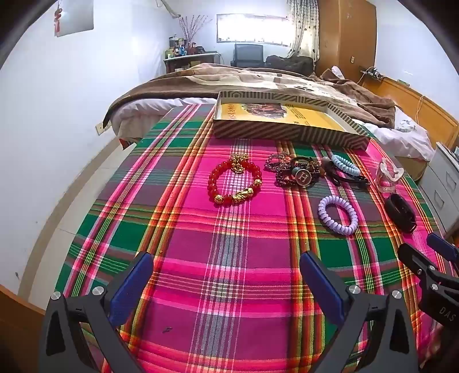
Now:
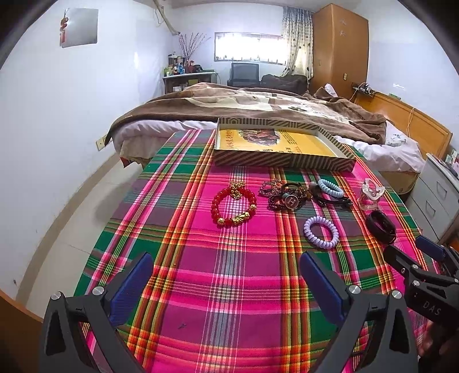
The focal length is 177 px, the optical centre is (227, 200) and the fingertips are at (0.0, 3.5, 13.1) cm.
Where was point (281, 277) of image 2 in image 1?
[292, 270]
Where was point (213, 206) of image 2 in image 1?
[210, 181]
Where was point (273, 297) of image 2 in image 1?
[281, 296]
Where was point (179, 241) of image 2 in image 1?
[167, 223]
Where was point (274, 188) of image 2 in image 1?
[282, 162]
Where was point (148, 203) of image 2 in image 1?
[137, 180]
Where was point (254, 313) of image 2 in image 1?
[257, 316]
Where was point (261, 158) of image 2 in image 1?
[267, 129]
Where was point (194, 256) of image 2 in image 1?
[185, 241]
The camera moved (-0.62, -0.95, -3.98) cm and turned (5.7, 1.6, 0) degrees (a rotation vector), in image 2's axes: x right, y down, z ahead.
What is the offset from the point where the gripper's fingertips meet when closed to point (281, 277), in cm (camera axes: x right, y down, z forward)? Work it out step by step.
In image 1: (292, 270)
Lens distortion: too large to triangulate
Estimated depth ≈ 17.0 cm
Right of the camera ≈ 5.8 cm
Down from the camera ≈ 8.2 cm
Offset = (right, down, depth) − fingertips = (5.8, 8.2, 17.0) − (0.0, 3.5, 13.1) = (5.8, 4.7, 3.9) cm
Would closing now pinch that exact spot? no
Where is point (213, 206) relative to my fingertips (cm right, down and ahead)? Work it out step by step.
In image 1: (210, 181)
Lens distortion: small
Without the rotation = (210, 181) rotated by (-5.7, -1.6, 0) degrees = (205, 199)
Disparity in x = 205 − 213 = -8 px, too small to triangulate
Estimated depth ≈ 24.4 cm
Right of the camera = (x − centre x) × depth ÷ focal length = (213 − 227) × 24.4 ÷ 177 = -1.9 cm
Down from the camera = (y − centre y) × depth ÷ focal length = (206 − 200) × 24.4 ÷ 177 = 0.8 cm
Offset = (right, down, depth) − fingertips = (-1.9, 0.8, 24.4) − (0.0, 3.5, 13.1) = (-1.9, -2.7, 11.3) cm
Would closing now pinch that exact spot? no
